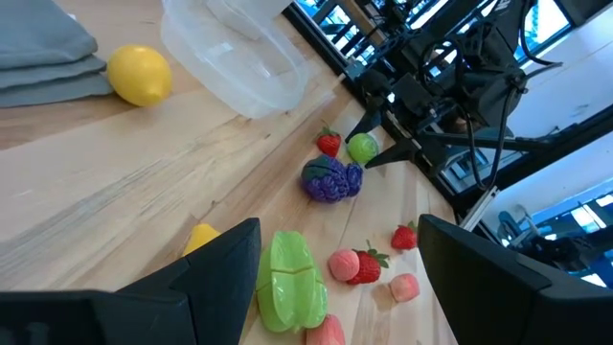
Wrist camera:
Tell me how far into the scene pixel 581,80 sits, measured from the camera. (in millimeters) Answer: 3914 millimeters
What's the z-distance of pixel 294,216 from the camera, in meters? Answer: 0.309 meters
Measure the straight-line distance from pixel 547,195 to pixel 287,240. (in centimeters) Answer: 559.6 centimeters
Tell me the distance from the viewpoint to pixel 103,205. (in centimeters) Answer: 18.8 centimeters
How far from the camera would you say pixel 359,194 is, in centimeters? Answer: 44.5 centimeters
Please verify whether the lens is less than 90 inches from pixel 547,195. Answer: no
